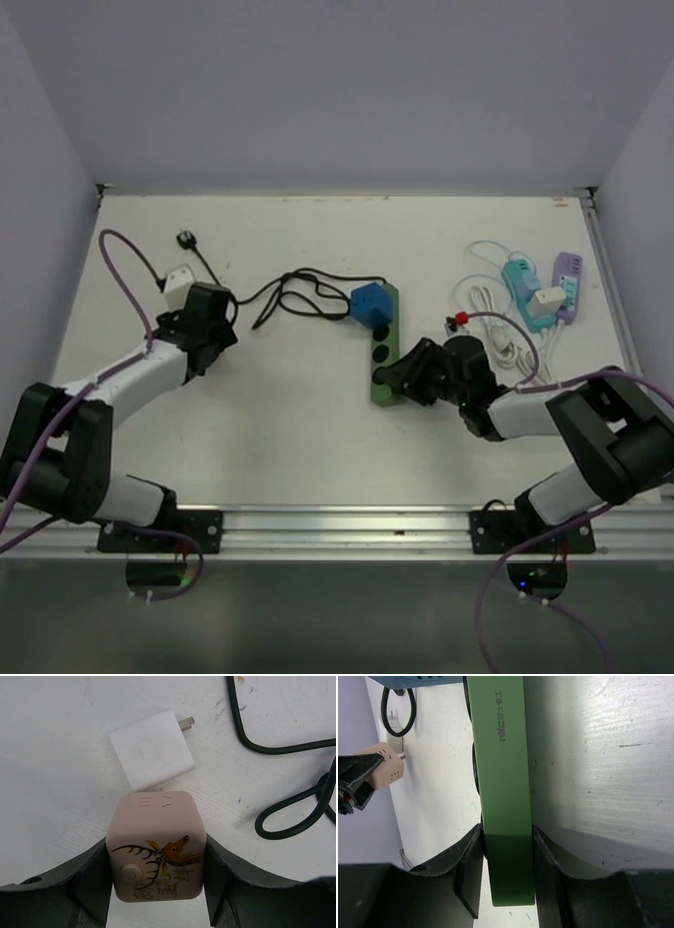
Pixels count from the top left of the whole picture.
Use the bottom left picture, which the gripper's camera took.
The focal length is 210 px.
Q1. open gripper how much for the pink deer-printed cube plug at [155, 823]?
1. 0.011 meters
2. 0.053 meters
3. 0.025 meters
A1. 2

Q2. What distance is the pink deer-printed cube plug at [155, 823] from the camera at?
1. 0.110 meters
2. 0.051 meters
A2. 1

